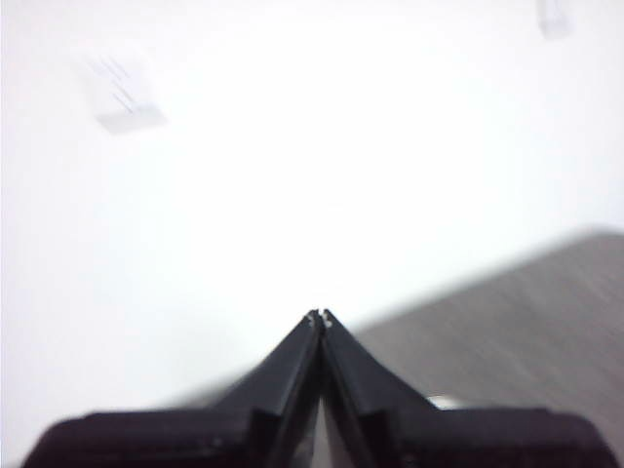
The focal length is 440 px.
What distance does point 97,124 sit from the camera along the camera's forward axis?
639 millimetres

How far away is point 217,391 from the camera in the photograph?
81.6 cm

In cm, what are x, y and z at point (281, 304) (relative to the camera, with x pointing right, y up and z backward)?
(-7.2, -13.3, -83.9)

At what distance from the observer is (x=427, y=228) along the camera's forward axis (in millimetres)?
918

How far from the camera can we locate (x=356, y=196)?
0.835 metres

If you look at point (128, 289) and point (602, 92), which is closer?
point (128, 289)

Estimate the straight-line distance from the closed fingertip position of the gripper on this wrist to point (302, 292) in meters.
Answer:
0.721

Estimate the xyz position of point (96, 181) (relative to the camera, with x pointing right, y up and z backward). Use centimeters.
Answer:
(-33.1, 7.8, -65.9)

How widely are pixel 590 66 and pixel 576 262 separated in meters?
0.420

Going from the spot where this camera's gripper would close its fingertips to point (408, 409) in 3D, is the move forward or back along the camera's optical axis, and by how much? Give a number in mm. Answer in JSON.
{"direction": "back", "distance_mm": 74}

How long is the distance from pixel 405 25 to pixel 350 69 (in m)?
0.126

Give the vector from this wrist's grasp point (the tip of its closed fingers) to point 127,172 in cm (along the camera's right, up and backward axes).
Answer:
(-29.0, 12.1, -53.9)

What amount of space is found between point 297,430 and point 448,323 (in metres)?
0.806

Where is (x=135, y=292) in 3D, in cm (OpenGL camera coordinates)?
(-30.1, -9.4, -72.7)

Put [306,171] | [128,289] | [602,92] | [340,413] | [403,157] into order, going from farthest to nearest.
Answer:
[602,92]
[403,157]
[306,171]
[128,289]
[340,413]

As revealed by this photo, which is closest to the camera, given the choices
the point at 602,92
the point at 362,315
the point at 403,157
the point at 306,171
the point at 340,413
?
the point at 340,413

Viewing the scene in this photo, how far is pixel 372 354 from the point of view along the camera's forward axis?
31.70 inches

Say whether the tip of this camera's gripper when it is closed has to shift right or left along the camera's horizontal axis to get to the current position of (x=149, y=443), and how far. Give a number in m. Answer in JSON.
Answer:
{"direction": "left", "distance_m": 0.020}

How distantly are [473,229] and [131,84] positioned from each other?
0.716 metres

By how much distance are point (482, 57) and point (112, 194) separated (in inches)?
27.65

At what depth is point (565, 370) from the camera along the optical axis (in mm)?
671

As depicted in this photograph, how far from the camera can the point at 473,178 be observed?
0.924 metres

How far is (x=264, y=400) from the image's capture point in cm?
8.2

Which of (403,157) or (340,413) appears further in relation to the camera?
(403,157)

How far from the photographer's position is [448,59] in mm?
821

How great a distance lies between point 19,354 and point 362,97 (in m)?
0.695

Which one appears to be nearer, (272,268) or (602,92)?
(272,268)
